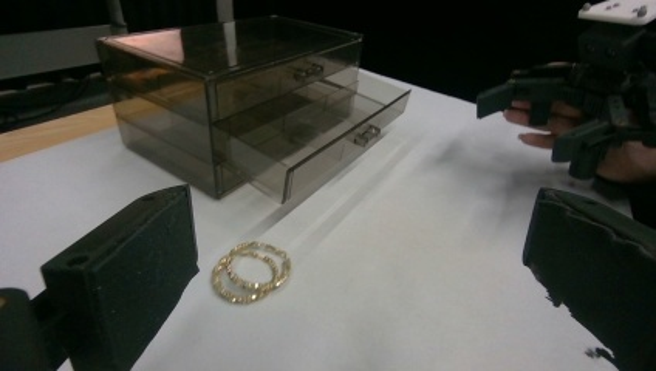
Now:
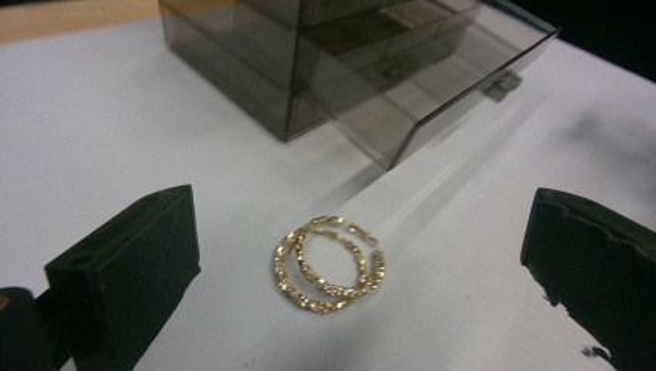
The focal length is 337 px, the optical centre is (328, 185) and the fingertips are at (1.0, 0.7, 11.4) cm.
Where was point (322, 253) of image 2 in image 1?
[248, 267]
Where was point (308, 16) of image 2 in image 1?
[214, 115]
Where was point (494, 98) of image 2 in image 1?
[360, 145]
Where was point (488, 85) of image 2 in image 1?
[352, 137]
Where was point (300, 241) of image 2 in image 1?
[230, 260]
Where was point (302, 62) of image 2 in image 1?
[218, 143]
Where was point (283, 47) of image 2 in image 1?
[203, 135]
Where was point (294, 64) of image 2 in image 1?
[212, 145]
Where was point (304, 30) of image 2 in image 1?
[214, 123]
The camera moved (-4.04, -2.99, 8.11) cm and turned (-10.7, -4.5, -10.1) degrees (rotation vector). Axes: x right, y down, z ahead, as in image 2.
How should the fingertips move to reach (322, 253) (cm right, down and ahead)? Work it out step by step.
Match in image 1: (248, 267)
Lens distortion: small
With the camera's turn undone = (248, 267) rotated by (10.7, 4.5, 10.1) degrees = (270, 190)
Disparity in y = 190 - 253 = -63 px
Pixels from centre = 190 - 185 = 5 px
Depth = (focal length · move down - pixels from centre · move ahead) / disparity = (337 · (-2.99) - 5 · 8.11) / (-63) = (-1007.63 - 40.55) / (-63) = -1048.18 / (-63) = 16.6 cm
Right of the camera = (x - centre x) · depth / focal length = (322 - 328) · 16.6 / 337 = -0.3 cm
Down from the camera = (y - centre y) · depth / focal length = (253 - 185) · 16.6 / 337 = 3.3 cm
Offset = (right, down, depth) - fingertips = (-0.3, 3.3, 16.6) - (1.0, 0.7, 11.4) = (-1.3, 2.6, 5.2) cm
Between the fingers? no
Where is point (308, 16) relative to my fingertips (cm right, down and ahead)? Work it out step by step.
Match in image 1: (214, 115)
Lens distortion: small
With the camera's turn undone = (214, 115) rotated by (10.7, 4.5, 10.1) degrees = (257, 31)
Disparity in x = 257 - 308 = -51 px
Pixels from centre = 257 - 328 = -71 px
Depth = (focal length · move right - pixels from centre · move ahead) / disparity = (337 · (-4.04) - (-71) · 8.11) / (-51) = (-1361.48 - (-575.81)) / (-51) = -785.67 / (-51) = 15.4 cm
Right of the camera = (x - centre x) · depth / focal length = (308 - 328) · 15.4 / 337 = -0.9 cm
Down from the camera = (y - centre y) · depth / focal length = (16 - 185) · 15.4 / 337 = -7.7 cm
Offset = (right, down, depth) - fingertips = (-0.9, -7.7, 15.4) - (1.0, 0.7, 11.4) = (-1.9, -8.4, 4.0) cm
Between the fingers? no
